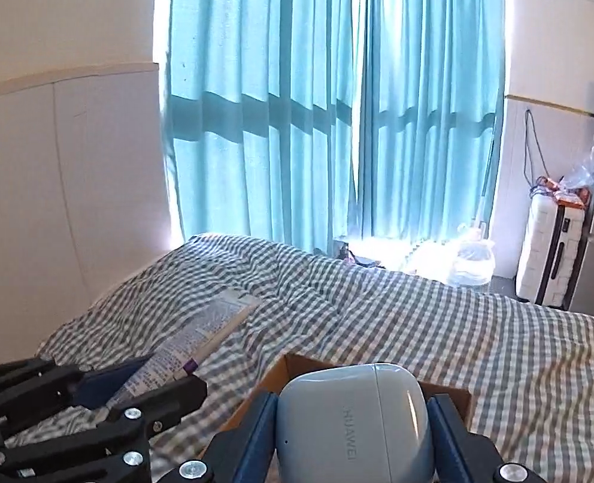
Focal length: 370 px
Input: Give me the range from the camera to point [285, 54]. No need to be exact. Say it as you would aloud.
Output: One hundred fifty centimetres
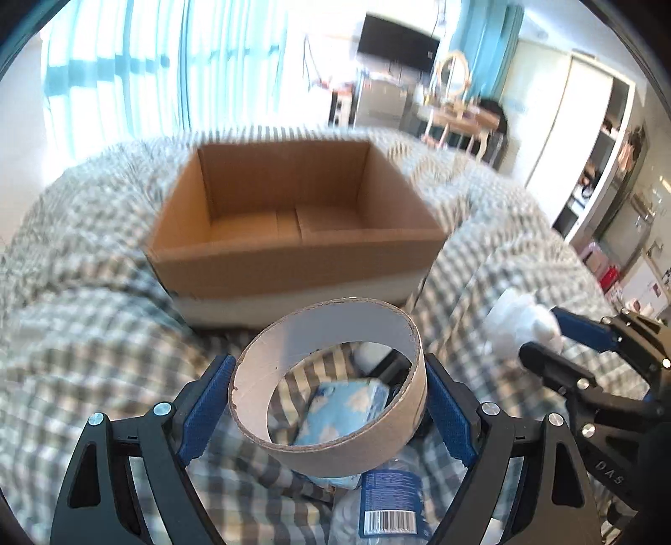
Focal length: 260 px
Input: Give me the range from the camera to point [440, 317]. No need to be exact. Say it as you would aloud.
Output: Twenty-five centimetres
